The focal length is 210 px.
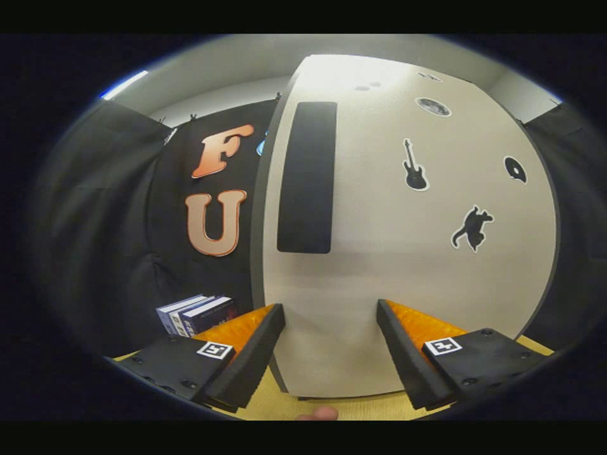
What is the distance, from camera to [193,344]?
75mm

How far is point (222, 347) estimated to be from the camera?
7.7 centimetres

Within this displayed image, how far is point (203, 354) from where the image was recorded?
67mm

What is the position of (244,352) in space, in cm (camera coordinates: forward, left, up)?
(8.1, 3.1, -6.9)

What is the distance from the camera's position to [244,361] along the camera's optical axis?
7.3cm

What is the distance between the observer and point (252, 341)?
9.4cm

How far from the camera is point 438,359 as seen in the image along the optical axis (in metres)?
0.05

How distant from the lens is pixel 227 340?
0.297 ft

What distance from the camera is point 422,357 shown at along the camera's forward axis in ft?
0.20

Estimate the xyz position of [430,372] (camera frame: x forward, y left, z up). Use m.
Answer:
(0.050, -0.048, -0.066)

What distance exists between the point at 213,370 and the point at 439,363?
0.09 meters

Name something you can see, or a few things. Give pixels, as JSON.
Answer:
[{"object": "cat", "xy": [472, 229]}, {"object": "yellowish tabletop", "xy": [367, 408]}, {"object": "guitar", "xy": [414, 167]}, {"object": "white cabinet", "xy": [399, 239]}, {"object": "tall black handle strip", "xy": [307, 177]}]
